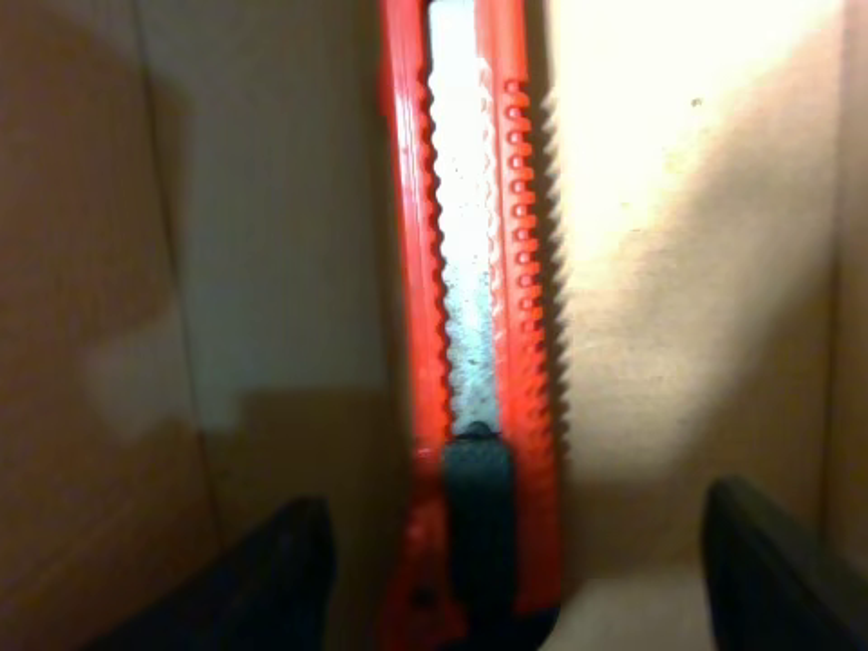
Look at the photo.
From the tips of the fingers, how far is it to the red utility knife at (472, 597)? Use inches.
Distance is 0.9 inches.
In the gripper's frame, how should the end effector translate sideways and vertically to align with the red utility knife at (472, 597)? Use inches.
Go 0.2 inches left and 0.8 inches down.
